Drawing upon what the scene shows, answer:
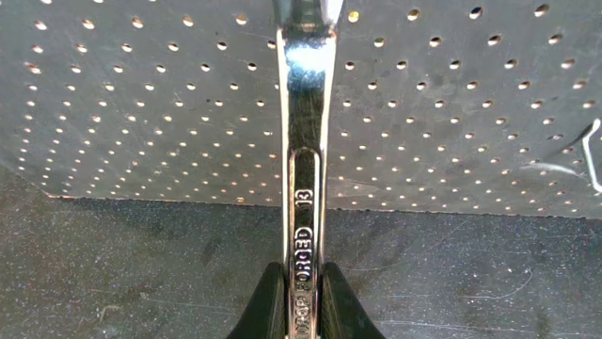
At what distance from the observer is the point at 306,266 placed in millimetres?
82

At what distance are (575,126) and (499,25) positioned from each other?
0.094 meters

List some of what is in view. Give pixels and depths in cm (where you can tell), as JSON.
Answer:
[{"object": "steel wrench", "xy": [306, 141]}, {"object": "pegboard", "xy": [141, 112], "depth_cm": 20.1}]

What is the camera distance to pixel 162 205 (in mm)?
304

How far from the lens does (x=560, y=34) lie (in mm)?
135

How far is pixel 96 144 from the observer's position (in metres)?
0.236

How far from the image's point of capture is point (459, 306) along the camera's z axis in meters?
0.236

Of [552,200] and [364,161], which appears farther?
[552,200]

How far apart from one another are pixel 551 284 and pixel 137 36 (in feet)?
1.097

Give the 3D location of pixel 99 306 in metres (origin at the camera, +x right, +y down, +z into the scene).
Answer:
(-0.169, 0.118, 0.262)

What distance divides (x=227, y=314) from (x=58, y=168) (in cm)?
19.8

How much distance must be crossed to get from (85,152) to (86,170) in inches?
1.30

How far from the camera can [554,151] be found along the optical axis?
0.643 ft

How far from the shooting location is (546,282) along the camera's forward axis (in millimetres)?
239

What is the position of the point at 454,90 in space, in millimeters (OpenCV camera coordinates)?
(87, -43, 164)

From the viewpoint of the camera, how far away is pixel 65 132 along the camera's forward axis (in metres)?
0.227

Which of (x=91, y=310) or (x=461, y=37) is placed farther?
(x=91, y=310)

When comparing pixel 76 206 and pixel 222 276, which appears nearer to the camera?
pixel 222 276
